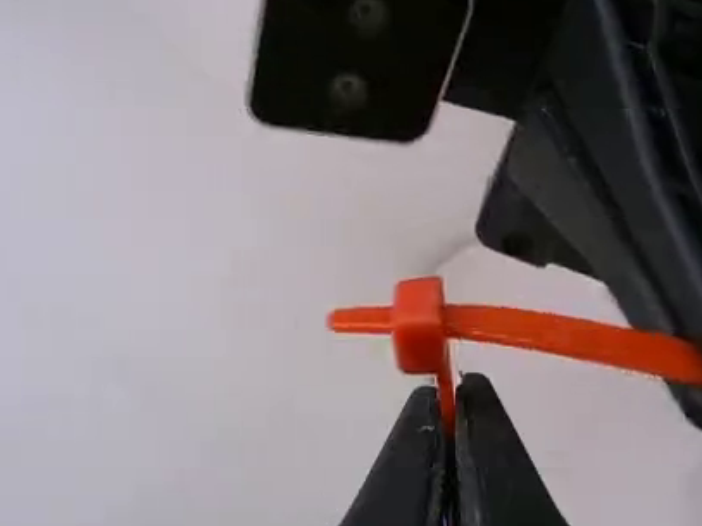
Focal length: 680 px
<question>If the end effector wanted to touch the strap, how should it shift along each of its own axes, in mm?</question>
<answer>Right: 27 millimeters, up: 15 millimeters, back: 6 millimeters</answer>
